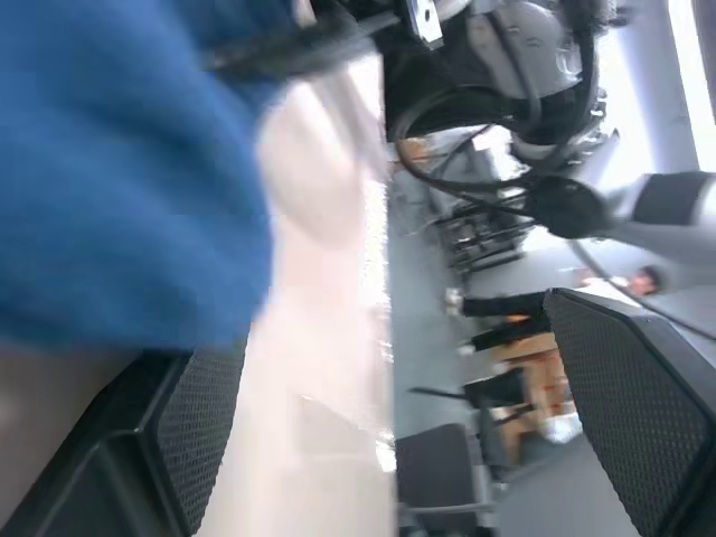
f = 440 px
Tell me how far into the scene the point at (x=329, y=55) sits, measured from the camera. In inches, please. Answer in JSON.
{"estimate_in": 5.4}

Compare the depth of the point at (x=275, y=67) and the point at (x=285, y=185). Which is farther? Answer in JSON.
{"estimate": "point at (x=285, y=185)"}

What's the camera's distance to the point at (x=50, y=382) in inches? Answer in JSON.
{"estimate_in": 2.5}

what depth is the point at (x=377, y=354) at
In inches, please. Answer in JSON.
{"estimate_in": 7.4}

